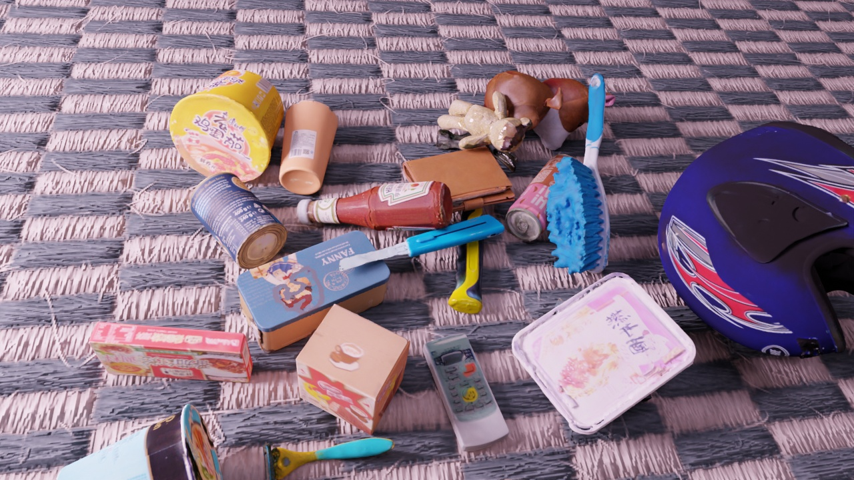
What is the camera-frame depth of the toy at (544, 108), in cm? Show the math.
Opposite edges: (484, 105), (588, 105)
Real size parallel to the image plane ≈ 16.4 cm
Size in pixels = 588 − 484 = 104 px
Focal length ≈ 610 px
Distance = focal length × real size / size in pixels = 610 × 16.4 / 104 = 96.2 cm
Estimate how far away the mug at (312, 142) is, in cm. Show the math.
Opposite edges: (313, 100), (302, 195)
Real size parallel to the image plane ≈ 13.6 cm
Size in pixels = √((313 − 302)² + (195 − 100)²) = 96 px
Distance = focal length × real size / size in pixels = 610 × 13.6 / 96 = 86.4 cm
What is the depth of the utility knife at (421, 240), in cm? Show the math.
Opposite edges: (339, 269), (500, 222)
Real size parallel to the image plane ≈ 20.9 cm
Size in pixels = √((500 − 339)² + (269 − 222)²) = 168 px
Distance = focal length × real size / size in pixels = 610 × 20.9 / 168 = 75.9 cm
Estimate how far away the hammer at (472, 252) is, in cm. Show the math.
Opposite edges: (464, 134), (477, 313)
Real size parallel to the image plane ≈ 25.3 cm
Size in pixels = √((477 − 464)² + (313 − 134)²) = 179 px
Distance = focal length × real size / size in pixels = 610 × 25.3 / 179 = 86.2 cm
